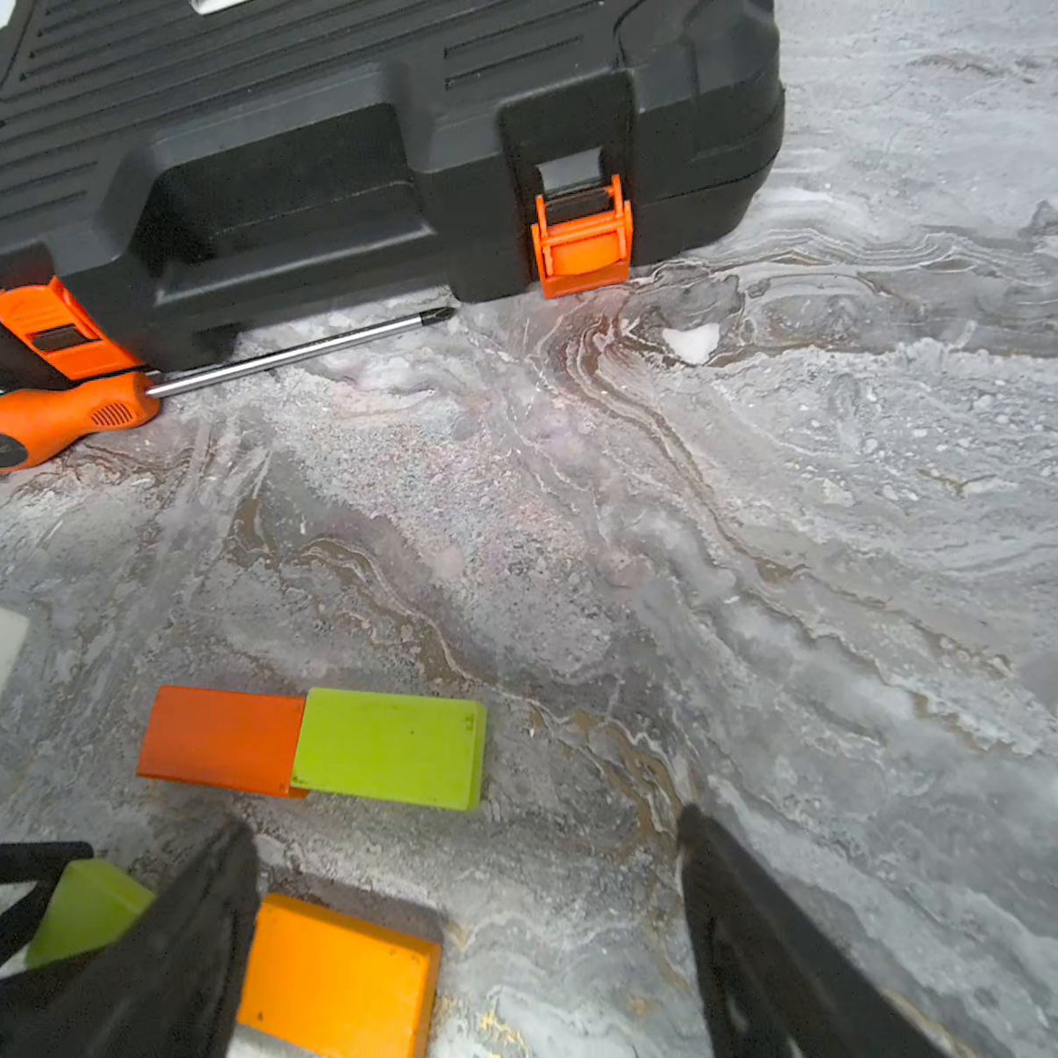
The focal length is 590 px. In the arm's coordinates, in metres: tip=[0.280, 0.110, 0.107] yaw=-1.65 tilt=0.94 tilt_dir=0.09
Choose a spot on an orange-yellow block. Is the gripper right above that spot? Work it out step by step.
Orange-yellow block: pixel (337, 994)
Going straight down, the gripper lands at: (547, 845)
Gap right in the picture ≈ -0.059 m
Gap up in the picture ≈ -0.035 m
Picture right, in the arm's axes = (cos(yaw), sin(yaw)) = (cos(-1.65), sin(-1.65)) = (-0.079, -0.997)
Picture up, in the arm's axes = (-sin(yaw), cos(yaw)) = (0.997, -0.079)
Move = gap right * picture right + gap up * picture up = -0.059 * (-0.079, -0.997) + (-0.035) * (0.997, -0.079) = (-0.030, 0.062) m
Goal = tip + move = (0.280, 0.110) + (-0.030, 0.062) = (0.250, 0.172) m
Distance to move = sqrt((-0.030)^2 + 0.062^2) = 0.069 m
Lined up (within 0.02 m)? 0.069 >= 0.02, so no
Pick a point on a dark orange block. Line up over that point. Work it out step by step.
Dark orange block: pixel (219, 736)
Going straight down, the gripper lands at: (547, 845)
Gap right in the picture ≈ -0.110 m
Gap up in the picture ≈ 0.029 m
Picture right, in the arm's axes = (cos(yaw), sin(yaw)) = (cos(-1.65), sin(-1.65)) = (-0.079, -0.997)
Picture up, in the arm's axes = (-sin(yaw), cos(yaw)) = (0.997, -0.079)
Move = gap right * picture right + gap up * picture up = -0.110 * (-0.079, -0.997) + 0.029 * (0.997, -0.079) = (0.038, 0.107) m
Goal = tip + move = (0.280, 0.110) + (0.038, 0.107) = (0.318, 0.217) m
Distance to move = sqrt(0.038^2 + 0.107^2) = 0.114 m
Lined up before the move (within 0.02 m)? 0.114 >= 0.02, so no
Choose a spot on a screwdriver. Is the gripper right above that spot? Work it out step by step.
Screwdriver: pixel (19, 428)
Going straight down, the gripper lands at: (547, 845)
Gap right in the picture ≈ -0.233 m
Gap up in the picture ≈ 0.156 m
Picture right, in the arm's axes = (cos(yaw), sin(yaw)) = (cos(-1.65), sin(-1.65)) = (-0.079, -0.997)
Picture up, in the arm's axes = (-sin(yaw), cos(yaw)) = (0.997, -0.079)
Move = gap right * picture right + gap up * picture up = -0.233 * (-0.079, -0.997) + 0.156 * (0.997, -0.079) = (0.174, 0.220) m
Goal = tip + move = (0.280, 0.110) + (0.174, 0.220) = (0.454, 0.330) m
Distance to move = sqrt(0.174^2 + 0.220^2) = 0.280 m
Lined up (within 0.02 m)? 0.280 >= 0.02, so no
